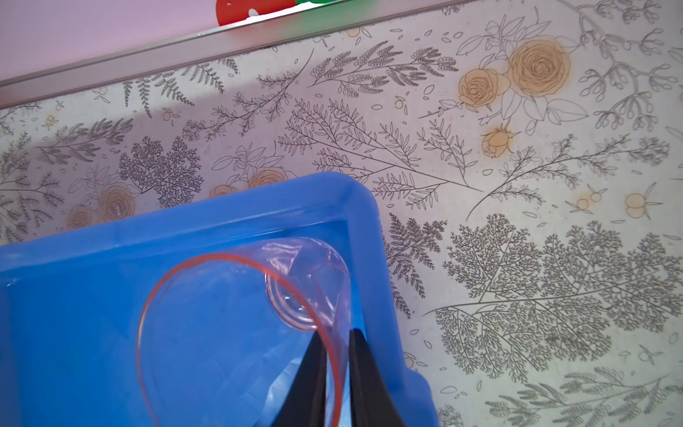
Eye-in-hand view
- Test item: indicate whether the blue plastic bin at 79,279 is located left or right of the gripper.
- Left, I think.
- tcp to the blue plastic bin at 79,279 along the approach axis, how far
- Approx. 10.5 centimeters.
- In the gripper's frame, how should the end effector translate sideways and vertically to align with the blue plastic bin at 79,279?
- Move 22.8 centimeters to the left and 6.3 centimeters down.
